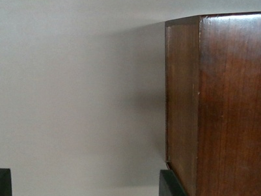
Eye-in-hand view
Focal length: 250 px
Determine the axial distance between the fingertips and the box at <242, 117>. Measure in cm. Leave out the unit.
22.2
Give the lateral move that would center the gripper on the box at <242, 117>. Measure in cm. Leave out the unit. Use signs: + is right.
22.7
